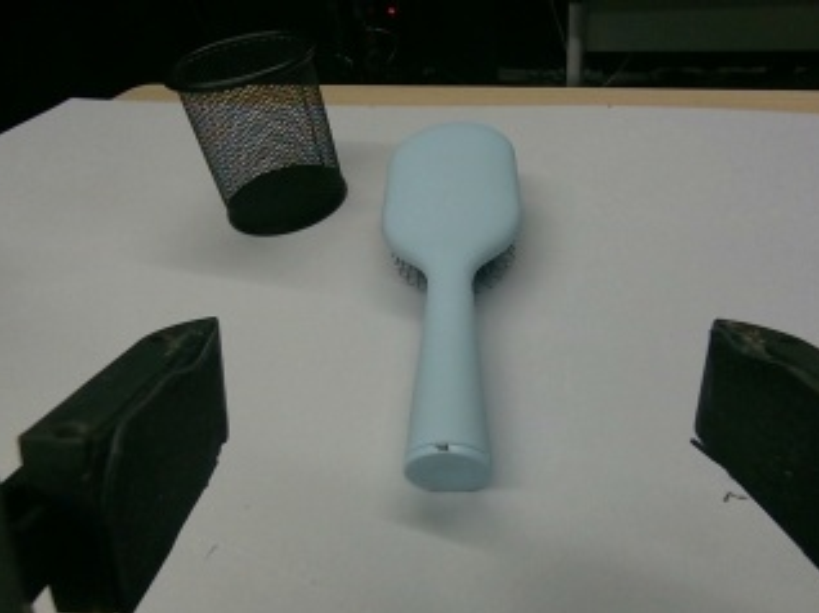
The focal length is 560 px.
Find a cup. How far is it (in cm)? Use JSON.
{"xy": [243, 81], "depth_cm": 29.0}
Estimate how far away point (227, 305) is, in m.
0.308
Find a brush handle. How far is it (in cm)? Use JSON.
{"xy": [446, 454], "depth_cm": 18.2}
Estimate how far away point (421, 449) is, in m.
0.185
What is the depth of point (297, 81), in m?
0.310
